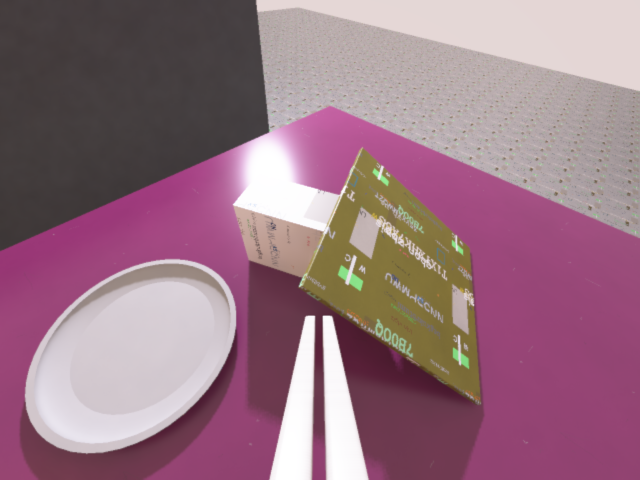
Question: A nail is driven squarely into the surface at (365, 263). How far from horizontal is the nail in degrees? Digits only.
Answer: 58

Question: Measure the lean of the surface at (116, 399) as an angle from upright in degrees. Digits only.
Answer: 90

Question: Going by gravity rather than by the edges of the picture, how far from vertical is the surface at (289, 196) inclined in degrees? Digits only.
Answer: 90

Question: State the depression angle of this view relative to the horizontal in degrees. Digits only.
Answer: 50

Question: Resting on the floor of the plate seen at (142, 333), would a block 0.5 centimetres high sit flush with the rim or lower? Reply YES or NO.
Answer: YES

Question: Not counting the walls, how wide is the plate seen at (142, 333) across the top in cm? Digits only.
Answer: 13.6

